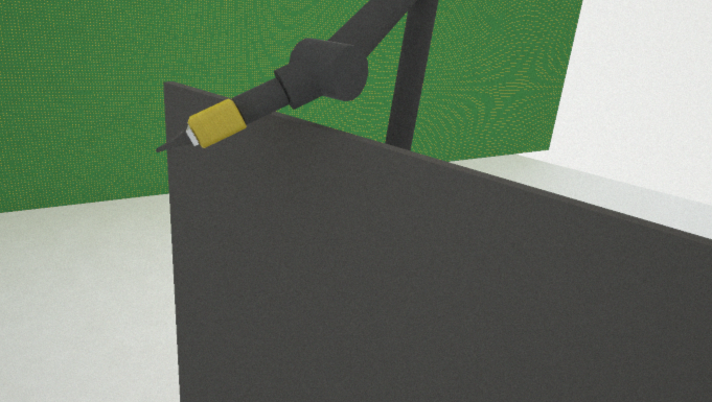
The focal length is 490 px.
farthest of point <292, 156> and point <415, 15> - point <415, 15>
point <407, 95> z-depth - 40.1 inches
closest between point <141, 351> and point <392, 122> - point <392, 122>
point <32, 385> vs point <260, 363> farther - point <32, 385>
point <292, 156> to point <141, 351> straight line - 68.8 inches
